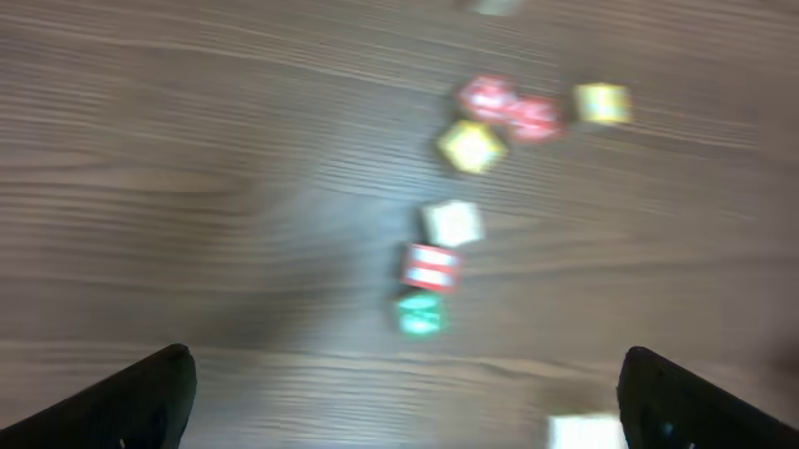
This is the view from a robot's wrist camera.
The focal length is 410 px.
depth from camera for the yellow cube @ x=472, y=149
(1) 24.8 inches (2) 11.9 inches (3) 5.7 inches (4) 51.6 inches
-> (2) 11.9 inches
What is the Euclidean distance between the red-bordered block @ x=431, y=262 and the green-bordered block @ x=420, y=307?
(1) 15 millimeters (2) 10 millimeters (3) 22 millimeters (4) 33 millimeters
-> (4) 33 millimeters
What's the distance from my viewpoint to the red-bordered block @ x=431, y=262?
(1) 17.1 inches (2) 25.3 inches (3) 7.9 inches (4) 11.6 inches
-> (4) 11.6 inches
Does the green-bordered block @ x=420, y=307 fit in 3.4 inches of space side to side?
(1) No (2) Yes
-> (2) Yes
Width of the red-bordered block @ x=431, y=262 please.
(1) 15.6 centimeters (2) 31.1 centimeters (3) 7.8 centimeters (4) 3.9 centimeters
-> (4) 3.9 centimeters
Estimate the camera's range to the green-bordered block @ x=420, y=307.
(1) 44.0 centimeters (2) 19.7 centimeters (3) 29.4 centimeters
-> (3) 29.4 centimeters
